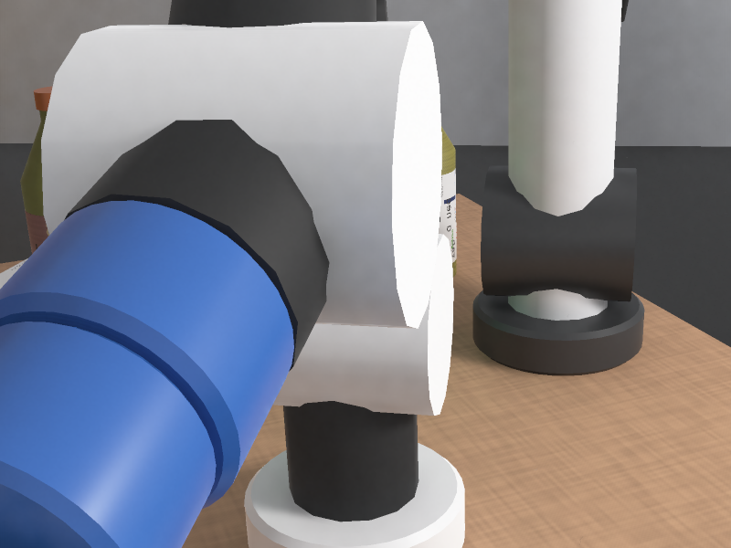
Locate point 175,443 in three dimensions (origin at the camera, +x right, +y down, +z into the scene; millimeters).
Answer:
(-40, 36, 218)

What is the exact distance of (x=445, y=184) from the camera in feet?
3.06

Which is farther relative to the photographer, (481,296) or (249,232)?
(481,296)

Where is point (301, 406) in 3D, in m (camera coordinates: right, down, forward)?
(-0.033, 0.069, 0.533)

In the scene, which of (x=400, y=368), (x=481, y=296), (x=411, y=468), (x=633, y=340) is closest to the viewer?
(x=400, y=368)

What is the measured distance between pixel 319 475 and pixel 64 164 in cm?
29.1

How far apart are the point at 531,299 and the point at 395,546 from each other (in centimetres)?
30.6

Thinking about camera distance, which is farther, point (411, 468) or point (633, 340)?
point (633, 340)

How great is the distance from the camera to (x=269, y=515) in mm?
556

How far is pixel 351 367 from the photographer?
0.50 m

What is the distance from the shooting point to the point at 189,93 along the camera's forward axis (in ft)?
0.95

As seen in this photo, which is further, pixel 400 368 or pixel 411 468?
pixel 411 468

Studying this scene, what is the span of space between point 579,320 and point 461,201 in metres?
0.44

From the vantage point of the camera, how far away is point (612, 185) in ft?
2.48

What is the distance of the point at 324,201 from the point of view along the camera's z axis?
0.28m

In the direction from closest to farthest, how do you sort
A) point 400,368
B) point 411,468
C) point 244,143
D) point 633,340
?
point 244,143 → point 400,368 → point 411,468 → point 633,340

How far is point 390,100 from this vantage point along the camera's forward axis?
0.28m

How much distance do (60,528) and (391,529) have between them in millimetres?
362

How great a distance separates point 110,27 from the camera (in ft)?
1.07

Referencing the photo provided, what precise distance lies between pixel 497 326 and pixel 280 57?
518mm

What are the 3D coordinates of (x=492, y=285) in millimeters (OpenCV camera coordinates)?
(97, 9, 784)

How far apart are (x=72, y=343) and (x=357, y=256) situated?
0.300 feet

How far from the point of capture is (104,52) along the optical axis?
0.31 meters
